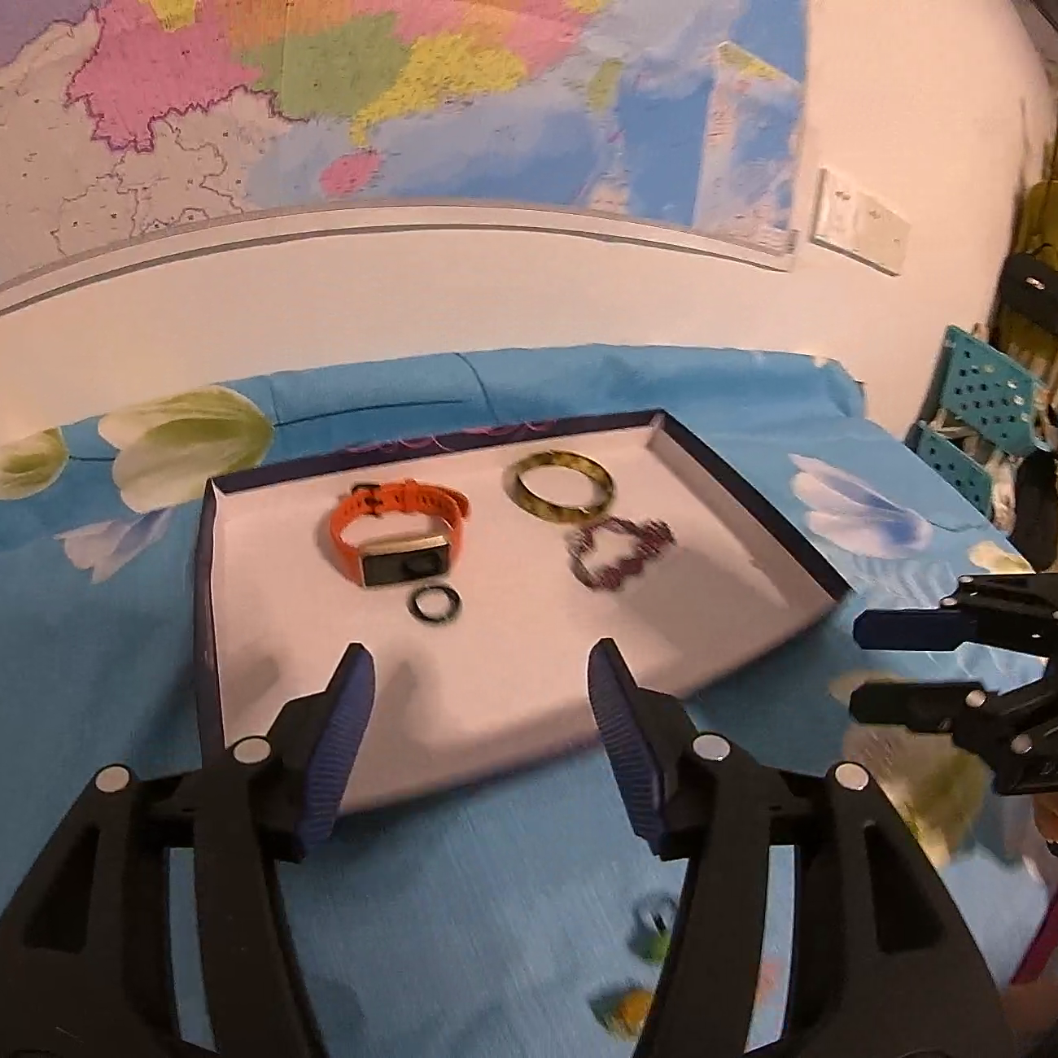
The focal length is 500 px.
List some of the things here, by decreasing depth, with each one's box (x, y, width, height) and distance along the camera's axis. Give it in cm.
yellow patterned bangle: [510, 450, 105, 74], 27.7 cm
dark red beaded bracelet: [568, 517, 107, 75], 26.6 cm
orange smart watch: [329, 479, 141, 108], 22.2 cm
white tray: [196, 412, 652, 399], 19.5 cm

